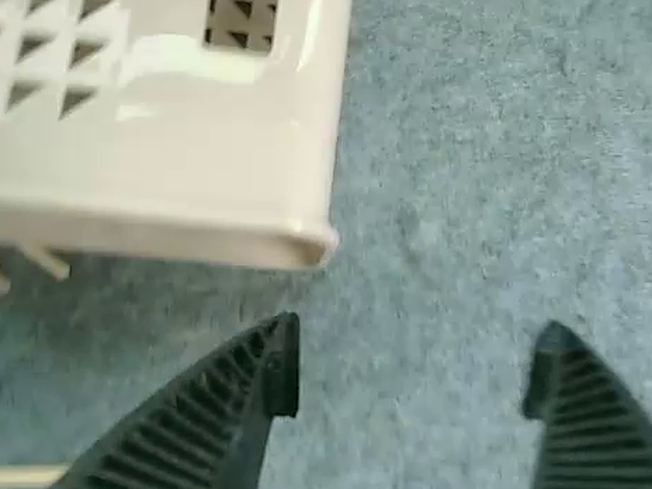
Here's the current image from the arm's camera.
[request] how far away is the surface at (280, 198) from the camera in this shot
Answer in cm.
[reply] 18.9
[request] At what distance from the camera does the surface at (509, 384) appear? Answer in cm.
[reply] 24.7
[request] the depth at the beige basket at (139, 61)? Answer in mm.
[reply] 195
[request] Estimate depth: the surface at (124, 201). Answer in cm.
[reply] 18.7
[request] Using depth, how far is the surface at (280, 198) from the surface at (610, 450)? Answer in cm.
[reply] 12.1
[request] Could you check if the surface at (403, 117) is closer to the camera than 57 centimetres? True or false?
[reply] true
